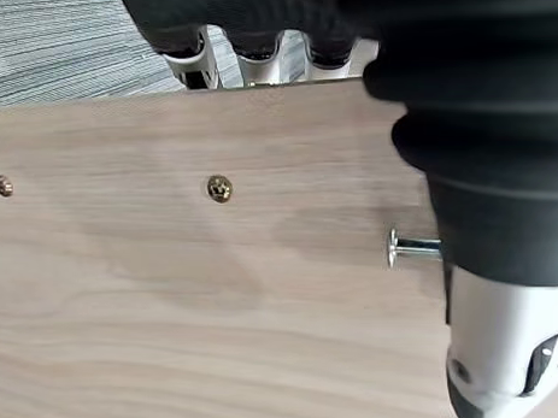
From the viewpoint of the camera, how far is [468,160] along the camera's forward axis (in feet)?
0.196

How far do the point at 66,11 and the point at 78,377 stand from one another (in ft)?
3.194

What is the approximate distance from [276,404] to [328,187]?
0.334 feet

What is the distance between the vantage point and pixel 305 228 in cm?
13.4

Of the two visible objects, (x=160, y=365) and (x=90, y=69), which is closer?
(x=160, y=365)

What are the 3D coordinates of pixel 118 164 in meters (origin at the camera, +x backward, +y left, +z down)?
(-0.158, 0.065, -0.018)

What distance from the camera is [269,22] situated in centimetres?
7.5

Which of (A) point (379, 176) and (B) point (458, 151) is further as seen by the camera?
(A) point (379, 176)

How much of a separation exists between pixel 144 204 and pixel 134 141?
0.025 m

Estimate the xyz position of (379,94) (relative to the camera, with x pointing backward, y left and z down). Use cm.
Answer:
(-6.9, -1.8, -2.1)

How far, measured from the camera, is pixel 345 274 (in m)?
0.134

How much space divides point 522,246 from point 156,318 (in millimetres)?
155

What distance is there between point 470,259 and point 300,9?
0.056 meters

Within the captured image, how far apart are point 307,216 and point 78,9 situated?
1061 millimetres

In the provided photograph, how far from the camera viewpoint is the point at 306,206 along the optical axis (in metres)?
0.132

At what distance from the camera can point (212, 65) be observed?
14.9 cm

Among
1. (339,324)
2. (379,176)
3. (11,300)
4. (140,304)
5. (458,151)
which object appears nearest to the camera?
(458,151)

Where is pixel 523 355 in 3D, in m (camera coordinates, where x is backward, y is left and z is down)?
(-0.075, -0.051, 0.030)

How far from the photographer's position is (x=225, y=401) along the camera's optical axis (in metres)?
0.171

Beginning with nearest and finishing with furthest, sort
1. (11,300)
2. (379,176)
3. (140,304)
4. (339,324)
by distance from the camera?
(379,176) → (339,324) → (140,304) → (11,300)

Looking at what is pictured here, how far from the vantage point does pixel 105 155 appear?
0.159 metres

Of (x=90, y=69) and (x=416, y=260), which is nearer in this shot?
(x=416, y=260)

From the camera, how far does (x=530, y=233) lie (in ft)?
0.204
